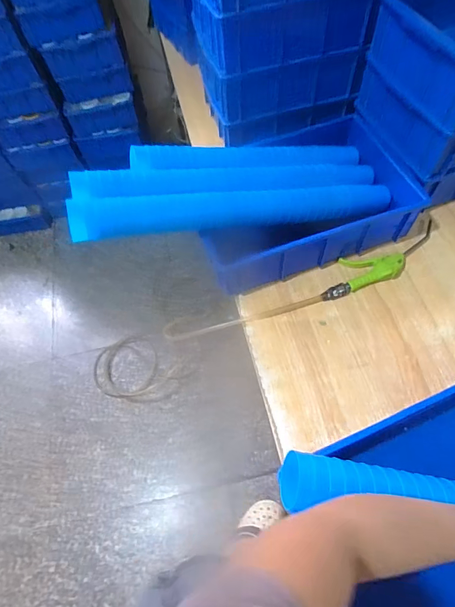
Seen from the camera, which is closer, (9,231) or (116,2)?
(116,2)

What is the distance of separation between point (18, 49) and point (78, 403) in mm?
1257

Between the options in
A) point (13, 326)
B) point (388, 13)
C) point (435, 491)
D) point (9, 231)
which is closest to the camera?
point (435, 491)

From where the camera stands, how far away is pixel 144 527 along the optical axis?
3.879 ft

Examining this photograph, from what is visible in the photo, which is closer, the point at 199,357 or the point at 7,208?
the point at 199,357

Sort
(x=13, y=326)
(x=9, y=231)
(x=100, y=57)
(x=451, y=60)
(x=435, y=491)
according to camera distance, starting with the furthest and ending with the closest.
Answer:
1. (x=9, y=231)
2. (x=13, y=326)
3. (x=100, y=57)
4. (x=451, y=60)
5. (x=435, y=491)

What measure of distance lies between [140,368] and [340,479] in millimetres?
1113

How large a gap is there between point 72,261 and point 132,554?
1.183 metres

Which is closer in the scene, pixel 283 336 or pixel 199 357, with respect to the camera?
pixel 283 336

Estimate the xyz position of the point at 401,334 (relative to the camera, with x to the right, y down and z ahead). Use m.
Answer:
(0.305, 0.055, 0.649)

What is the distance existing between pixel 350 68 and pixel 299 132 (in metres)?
0.149

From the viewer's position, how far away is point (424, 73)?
597mm

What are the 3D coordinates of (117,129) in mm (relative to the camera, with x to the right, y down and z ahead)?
(-434, -688, 1461)

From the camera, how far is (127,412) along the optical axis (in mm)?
1366

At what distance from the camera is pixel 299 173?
28.02 inches

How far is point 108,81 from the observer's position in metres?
1.347

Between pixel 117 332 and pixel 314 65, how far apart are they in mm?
1164

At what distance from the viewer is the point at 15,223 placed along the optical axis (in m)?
1.700

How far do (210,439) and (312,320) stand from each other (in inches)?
30.61

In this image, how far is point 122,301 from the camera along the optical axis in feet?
5.188

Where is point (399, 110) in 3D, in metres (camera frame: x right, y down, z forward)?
(0.312, -0.350, 0.671)

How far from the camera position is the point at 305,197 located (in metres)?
0.678

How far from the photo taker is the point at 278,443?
0.585 m
